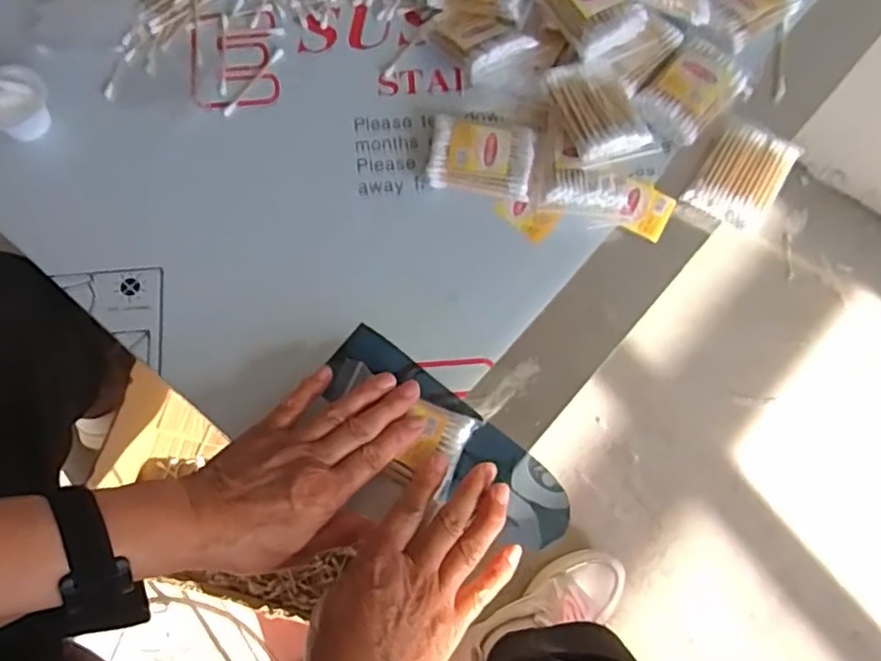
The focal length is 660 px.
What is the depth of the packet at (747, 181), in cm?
48.8
